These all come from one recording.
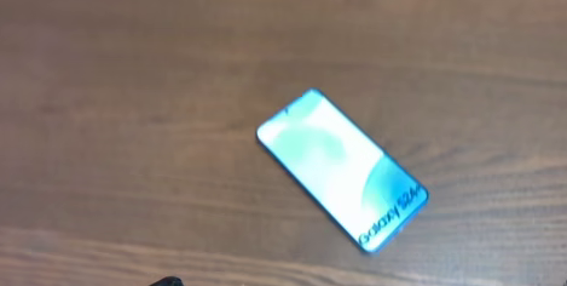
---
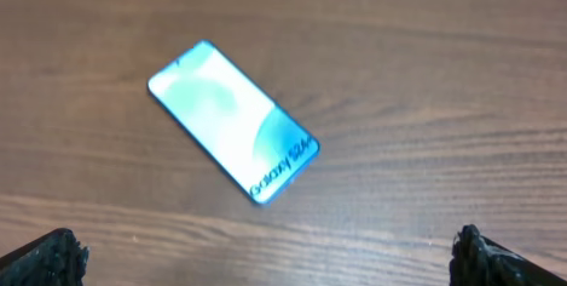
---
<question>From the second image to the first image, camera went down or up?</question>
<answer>up</answer>
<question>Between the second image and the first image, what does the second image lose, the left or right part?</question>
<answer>left</answer>
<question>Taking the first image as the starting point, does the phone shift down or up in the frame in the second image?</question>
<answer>up</answer>
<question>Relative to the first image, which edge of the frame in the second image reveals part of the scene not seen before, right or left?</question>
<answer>right</answer>
